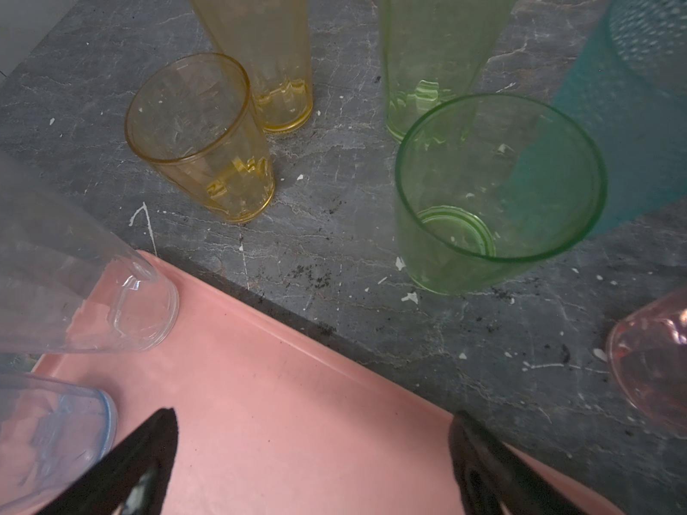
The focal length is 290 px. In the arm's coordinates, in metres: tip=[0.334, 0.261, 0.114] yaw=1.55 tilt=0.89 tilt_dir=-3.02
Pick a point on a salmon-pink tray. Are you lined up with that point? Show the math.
Salmon-pink tray: at (302, 435)
Spot straight below the gripper: (335, 407)
Gap right in the picture ≈ -0.022 m
Gap up in the picture ≈ -0.014 m
Picture right, in the arm's axes = (cos(yaw), sin(yaw)) = (cos(1.55), sin(1.55)) = (0.021, 1.000)
Picture up, in the arm's axes = (-sin(yaw), cos(yaw)) = (-1.000, 0.021)
Move = gap right · picture right + gap up · picture up = -0.022 · (0.021, 1.000) + (-0.014) · (-1.000, 0.021) = (0.014, -0.022) m
Goal = tip + move = (0.334, 0.261) + (0.014, -0.022) = (0.348, 0.239) m
Length of the move = √(0.014² + (-0.022)²) = 0.026 m
Lined up (within 0.02 m)? 0.026 ≥ 0.02, so no
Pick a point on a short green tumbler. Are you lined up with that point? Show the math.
Short green tumbler: at (540, 186)
Spot straight below the gripper: (335, 407)
Gap right in the picture ≈ 0.115 m
Gap up in the picture ≈ 0.098 m
Picture right, in the arm's axes = (cos(yaw), sin(yaw)) = (cos(1.55), sin(1.55)) = (0.021, 1.000)
Picture up, in the arm's axes = (-sin(yaw), cos(yaw)) = (-1.000, 0.021)
Move = gap right · picture right + gap up · picture up = 0.115 · (0.021, 1.000) + 0.098 · (-1.000, 0.021) = (-0.096, 0.117) m
Goal = tip + move = (0.334, 0.261) + (-0.096, 0.117) = (0.238, 0.378) m
Length of the move = √((-0.096)² + 0.117²) = 0.151 m
Lined up (within 0.02 m)? 0.151 ≥ 0.02, so no
